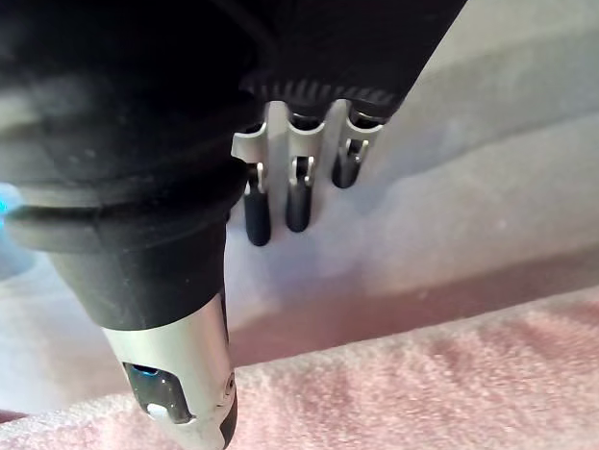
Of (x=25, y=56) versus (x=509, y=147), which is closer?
(x=25, y=56)

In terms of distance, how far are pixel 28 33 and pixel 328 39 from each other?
0.05 meters

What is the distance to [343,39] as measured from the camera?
2.63 inches

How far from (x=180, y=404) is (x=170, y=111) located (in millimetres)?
86

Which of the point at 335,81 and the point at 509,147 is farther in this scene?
the point at 509,147

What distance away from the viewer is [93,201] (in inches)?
1.89

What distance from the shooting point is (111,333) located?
0.07 meters

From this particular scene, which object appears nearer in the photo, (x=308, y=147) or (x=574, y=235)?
(x=308, y=147)

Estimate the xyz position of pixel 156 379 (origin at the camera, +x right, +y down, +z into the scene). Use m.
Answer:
(-0.041, 0.044, 0.080)

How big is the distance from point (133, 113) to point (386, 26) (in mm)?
57

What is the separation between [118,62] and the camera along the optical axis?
3.9 centimetres

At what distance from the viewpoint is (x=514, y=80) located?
6.67 inches

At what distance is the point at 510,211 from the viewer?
201mm

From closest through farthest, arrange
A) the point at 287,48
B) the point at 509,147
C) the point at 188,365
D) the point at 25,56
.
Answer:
the point at 25,56, the point at 287,48, the point at 188,365, the point at 509,147

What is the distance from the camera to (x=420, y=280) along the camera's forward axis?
208 millimetres

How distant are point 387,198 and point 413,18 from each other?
12.6 centimetres

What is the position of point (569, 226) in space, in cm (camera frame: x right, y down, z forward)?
(19.2, 0.1, 21.1)

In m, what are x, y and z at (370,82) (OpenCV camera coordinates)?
(0.019, -0.038, 0.080)

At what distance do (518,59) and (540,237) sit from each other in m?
0.12

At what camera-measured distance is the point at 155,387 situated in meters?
0.08

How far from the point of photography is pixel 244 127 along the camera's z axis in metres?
0.06

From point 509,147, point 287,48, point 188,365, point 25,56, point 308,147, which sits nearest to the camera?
point 25,56
